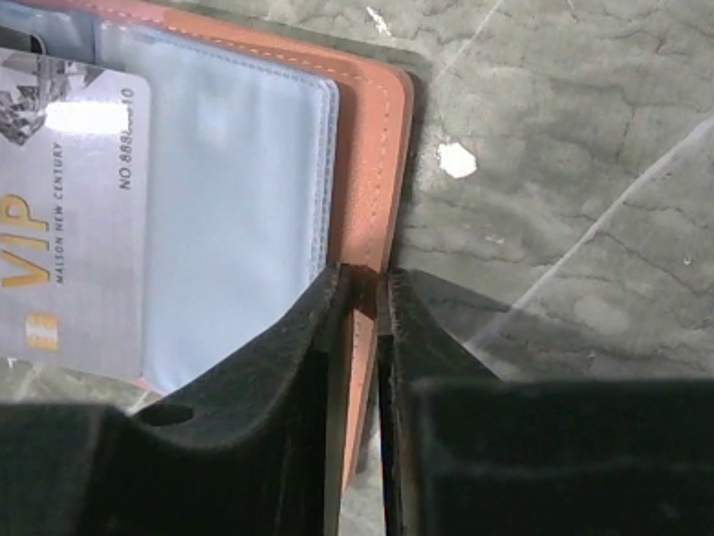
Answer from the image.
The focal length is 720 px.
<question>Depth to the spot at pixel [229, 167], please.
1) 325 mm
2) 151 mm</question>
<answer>2</answer>
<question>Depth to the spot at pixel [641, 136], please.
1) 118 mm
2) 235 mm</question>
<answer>1</answer>
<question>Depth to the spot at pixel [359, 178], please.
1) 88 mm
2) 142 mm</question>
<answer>2</answer>
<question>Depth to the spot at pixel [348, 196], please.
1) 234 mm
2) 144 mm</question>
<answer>2</answer>
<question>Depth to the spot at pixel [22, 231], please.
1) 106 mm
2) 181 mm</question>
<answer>2</answer>
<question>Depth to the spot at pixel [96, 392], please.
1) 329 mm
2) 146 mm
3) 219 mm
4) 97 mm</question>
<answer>3</answer>
